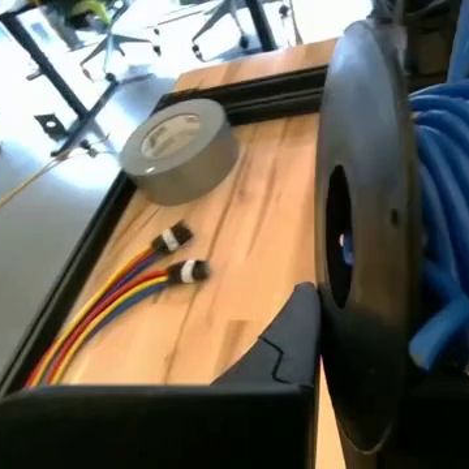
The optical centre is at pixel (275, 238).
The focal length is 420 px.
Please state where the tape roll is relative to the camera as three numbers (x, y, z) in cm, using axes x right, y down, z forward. (-10.8, -10.4, 48.2)
